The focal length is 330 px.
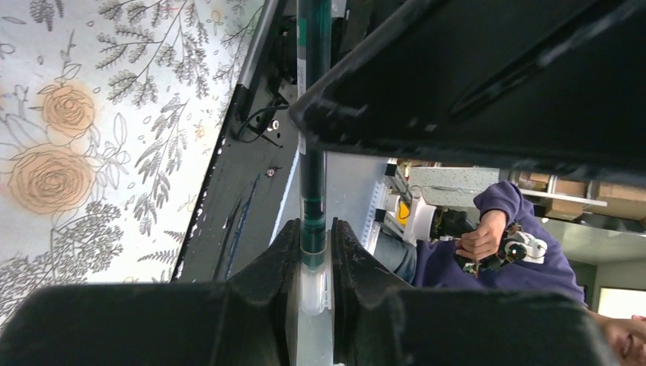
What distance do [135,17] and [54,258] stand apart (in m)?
0.160

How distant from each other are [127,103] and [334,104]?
0.655 feet

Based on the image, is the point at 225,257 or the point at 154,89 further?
the point at 225,257

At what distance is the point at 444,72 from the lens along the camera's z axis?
68 mm

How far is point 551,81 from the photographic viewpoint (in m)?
0.066

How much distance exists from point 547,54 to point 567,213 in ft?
13.109

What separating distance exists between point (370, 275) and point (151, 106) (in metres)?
0.217

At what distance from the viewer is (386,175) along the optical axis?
768 mm

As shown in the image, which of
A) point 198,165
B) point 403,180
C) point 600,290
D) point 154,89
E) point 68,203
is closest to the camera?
point 68,203

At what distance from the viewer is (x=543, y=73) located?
0.065 m

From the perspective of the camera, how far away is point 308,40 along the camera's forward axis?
0.089 meters

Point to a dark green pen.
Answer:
(314, 152)

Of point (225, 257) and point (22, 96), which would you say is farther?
point (225, 257)

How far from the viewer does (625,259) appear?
351.0cm

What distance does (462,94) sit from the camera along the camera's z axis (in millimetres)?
69

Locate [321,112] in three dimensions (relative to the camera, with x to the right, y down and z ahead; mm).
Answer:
(-1, -17, 76)

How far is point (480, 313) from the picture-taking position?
0.105 ft

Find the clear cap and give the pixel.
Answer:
(314,284)

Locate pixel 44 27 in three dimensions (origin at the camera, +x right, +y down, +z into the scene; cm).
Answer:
(-14.9, -8.5, 17.2)
